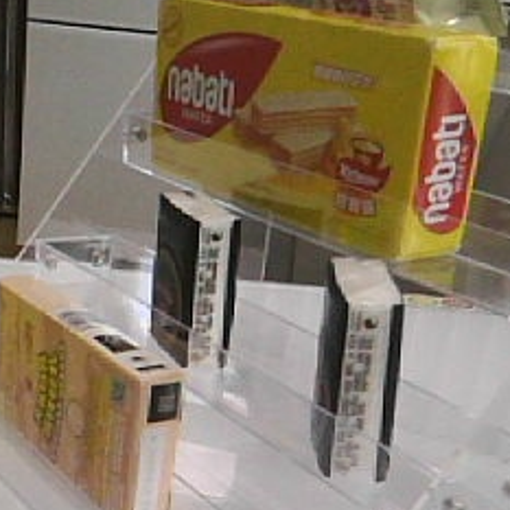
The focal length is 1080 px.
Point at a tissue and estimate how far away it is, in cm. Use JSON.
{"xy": [360, 368], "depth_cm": 39.9}
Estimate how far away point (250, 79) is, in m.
0.515
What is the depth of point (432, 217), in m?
0.452
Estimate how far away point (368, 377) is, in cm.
40.0
